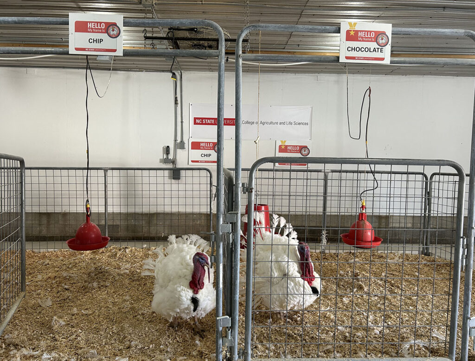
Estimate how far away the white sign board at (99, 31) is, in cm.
204.7
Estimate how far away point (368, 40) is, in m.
2.12
